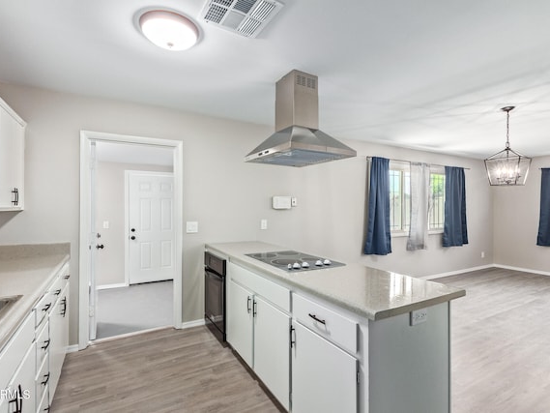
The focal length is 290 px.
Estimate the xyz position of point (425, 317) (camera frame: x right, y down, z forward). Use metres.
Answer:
(0.76, 0.56, 1.47)

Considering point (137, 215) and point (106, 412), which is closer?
point (106, 412)

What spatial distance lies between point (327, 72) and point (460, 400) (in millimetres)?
2656

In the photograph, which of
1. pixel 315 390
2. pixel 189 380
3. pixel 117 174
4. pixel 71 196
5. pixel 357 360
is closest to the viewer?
pixel 357 360

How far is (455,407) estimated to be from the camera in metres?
2.03

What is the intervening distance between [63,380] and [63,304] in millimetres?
609

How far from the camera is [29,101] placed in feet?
8.44

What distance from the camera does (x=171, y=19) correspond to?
1.63 m

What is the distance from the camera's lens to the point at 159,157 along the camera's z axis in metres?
4.67

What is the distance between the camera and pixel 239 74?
7.77ft

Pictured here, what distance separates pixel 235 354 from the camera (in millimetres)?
2654

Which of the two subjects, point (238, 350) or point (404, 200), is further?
point (404, 200)

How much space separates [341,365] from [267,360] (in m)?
0.82

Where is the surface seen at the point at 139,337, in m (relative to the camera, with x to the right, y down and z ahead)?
(-1.41, 1.36, 3.00)

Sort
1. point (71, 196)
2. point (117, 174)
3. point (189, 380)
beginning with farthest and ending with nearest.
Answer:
point (117, 174) → point (71, 196) → point (189, 380)

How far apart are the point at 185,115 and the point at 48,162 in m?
1.38

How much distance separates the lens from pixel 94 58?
211 centimetres

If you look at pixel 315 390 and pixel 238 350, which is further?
pixel 238 350

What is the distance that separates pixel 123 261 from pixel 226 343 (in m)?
3.04

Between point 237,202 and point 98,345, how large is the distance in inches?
80.2

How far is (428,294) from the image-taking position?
4.81 ft

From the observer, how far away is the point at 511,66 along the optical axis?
7.26 feet

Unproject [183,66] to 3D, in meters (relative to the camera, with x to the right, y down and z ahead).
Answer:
(-0.71, -1.09, 2.23)
